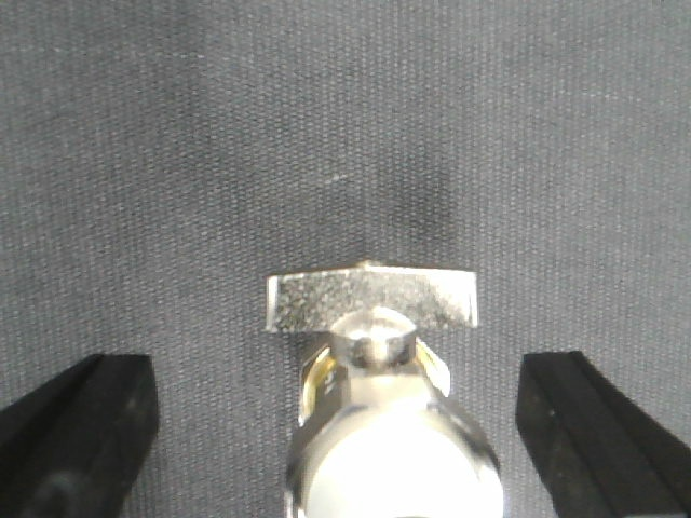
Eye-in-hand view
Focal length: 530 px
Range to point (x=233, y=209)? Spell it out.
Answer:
Seventeen centimetres
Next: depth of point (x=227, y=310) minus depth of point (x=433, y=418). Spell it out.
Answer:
Eight centimetres
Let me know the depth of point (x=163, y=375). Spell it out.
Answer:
Seventeen centimetres
